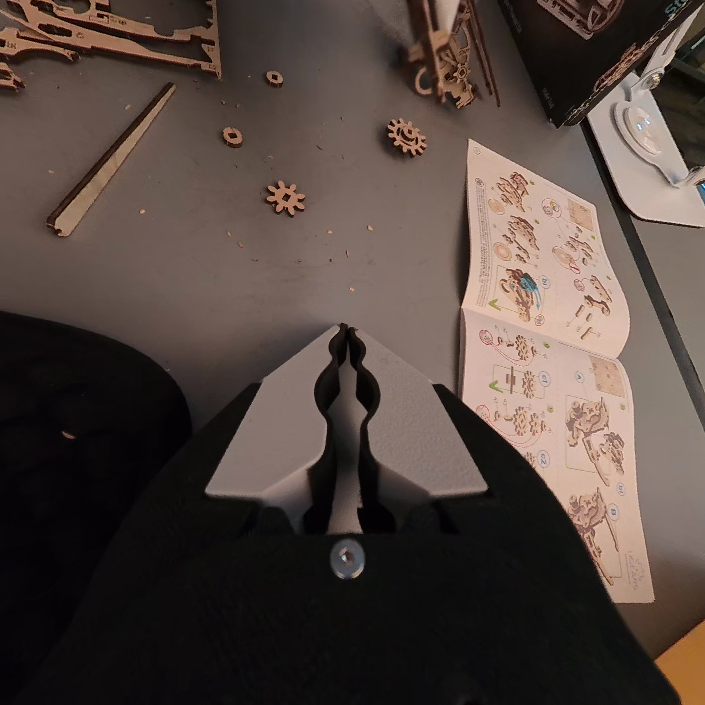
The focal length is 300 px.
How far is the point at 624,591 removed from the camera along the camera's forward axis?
0.562 ft

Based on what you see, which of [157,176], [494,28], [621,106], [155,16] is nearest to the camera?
[157,176]

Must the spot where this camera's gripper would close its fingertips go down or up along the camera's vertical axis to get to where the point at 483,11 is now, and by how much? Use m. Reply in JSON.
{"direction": "up", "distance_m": 0.329}

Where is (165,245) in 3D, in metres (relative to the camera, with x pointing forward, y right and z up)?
(0.137, -0.087, 0.050)

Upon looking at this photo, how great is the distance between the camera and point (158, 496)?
6.4 centimetres

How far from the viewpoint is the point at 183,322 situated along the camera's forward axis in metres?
0.131

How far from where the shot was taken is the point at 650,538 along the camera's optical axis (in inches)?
7.46

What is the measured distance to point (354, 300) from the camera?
16.4 centimetres

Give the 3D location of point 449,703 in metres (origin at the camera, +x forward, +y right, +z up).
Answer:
(0.037, 0.012, -0.044)

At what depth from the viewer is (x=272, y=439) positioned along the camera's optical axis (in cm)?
7.6

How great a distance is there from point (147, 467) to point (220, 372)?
0.045m

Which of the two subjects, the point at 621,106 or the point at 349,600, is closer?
the point at 349,600

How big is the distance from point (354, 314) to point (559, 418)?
0.480ft

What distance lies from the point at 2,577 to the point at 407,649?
4.46 inches

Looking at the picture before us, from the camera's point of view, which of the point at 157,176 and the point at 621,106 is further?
the point at 621,106

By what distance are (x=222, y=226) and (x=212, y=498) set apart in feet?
0.434

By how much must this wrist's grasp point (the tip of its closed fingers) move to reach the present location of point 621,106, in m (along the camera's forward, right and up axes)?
(0.177, 0.302, 0.261)

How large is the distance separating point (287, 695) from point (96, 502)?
0.296 ft

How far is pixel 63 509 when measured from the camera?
8.9 cm

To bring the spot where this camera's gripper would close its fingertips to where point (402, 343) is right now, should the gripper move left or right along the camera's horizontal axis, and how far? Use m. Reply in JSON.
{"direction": "right", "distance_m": 0.030}

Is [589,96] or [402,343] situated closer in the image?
[402,343]

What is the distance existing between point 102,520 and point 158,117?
18.5 cm

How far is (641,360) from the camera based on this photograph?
23.7 centimetres

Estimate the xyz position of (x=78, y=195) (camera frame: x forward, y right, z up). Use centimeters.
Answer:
(12.4, -11.5, 6.6)

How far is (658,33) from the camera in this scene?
21.9 cm

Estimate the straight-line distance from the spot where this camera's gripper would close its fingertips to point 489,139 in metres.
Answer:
0.220

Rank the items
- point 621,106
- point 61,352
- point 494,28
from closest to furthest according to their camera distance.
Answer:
point 61,352
point 494,28
point 621,106
